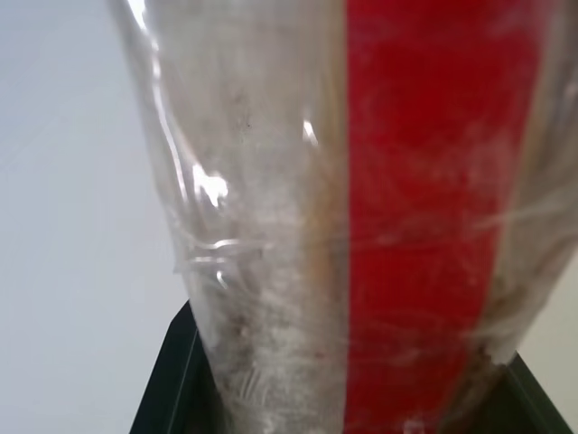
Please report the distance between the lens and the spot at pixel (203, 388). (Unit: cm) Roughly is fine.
7 cm
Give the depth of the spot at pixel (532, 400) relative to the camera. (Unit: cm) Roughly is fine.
6 cm
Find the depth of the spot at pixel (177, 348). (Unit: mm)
66 mm
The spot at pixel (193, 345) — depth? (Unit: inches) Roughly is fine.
3 in
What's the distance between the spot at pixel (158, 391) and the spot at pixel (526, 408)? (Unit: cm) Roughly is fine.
6 cm
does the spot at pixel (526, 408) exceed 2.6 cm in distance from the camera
yes
